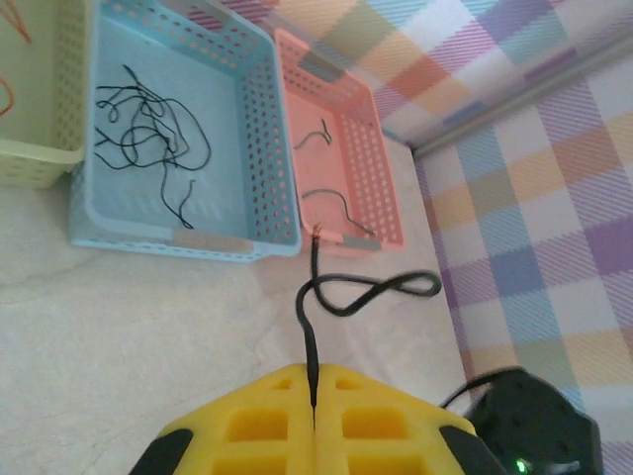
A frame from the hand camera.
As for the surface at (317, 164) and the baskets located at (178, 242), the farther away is the surface at (317, 164).
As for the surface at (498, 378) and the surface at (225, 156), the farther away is the surface at (225, 156).
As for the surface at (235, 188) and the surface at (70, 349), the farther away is the surface at (235, 188).
